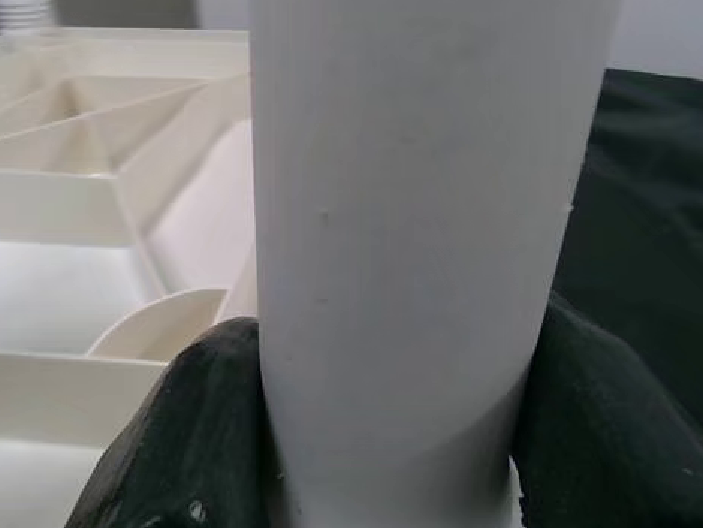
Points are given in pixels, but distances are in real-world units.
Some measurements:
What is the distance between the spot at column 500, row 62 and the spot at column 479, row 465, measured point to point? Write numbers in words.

Two inches.

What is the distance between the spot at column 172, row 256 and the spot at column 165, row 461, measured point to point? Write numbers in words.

Eight inches.

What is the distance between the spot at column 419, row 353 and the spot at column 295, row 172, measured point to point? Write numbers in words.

One inch.

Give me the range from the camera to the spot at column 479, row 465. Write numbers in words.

Three inches.

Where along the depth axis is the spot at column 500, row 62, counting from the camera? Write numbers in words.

Two inches.

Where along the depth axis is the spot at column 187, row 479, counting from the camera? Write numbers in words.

Two inches.

